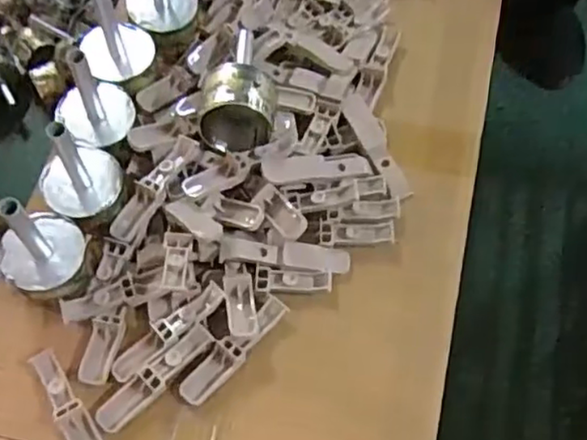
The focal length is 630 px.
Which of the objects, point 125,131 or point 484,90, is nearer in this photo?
point 125,131

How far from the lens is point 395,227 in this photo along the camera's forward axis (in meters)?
0.50

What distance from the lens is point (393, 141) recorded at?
21.91 inches

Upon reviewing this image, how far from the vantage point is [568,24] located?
988 millimetres

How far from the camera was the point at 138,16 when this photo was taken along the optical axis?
573 mm

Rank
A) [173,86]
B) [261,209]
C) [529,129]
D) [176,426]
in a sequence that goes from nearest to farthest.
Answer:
[176,426] < [261,209] < [173,86] < [529,129]

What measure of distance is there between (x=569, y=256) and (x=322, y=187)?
1.655 ft

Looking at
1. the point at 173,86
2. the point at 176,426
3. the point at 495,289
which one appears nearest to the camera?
the point at 176,426

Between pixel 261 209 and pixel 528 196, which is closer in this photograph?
pixel 261 209

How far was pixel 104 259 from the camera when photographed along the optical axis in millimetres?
490

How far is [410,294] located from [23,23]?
83.7 centimetres

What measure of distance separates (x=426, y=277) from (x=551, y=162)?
0.55 meters

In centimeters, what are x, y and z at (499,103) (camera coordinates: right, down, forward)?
(30.5, -16.7, 97.6)

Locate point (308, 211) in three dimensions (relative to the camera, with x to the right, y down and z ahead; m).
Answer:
(0.012, -0.004, 0.500)

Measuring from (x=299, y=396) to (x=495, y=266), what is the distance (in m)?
0.51

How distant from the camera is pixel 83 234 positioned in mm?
475

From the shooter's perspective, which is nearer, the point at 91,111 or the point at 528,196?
the point at 91,111

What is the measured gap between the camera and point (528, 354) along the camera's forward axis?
803 mm

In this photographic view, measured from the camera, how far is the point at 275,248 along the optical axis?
0.49 m

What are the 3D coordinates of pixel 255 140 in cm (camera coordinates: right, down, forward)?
(-3.1, -6.2, 53.2)

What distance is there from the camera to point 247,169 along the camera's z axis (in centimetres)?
50.2

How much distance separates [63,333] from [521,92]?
77.7 cm

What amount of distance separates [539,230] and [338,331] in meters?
0.53
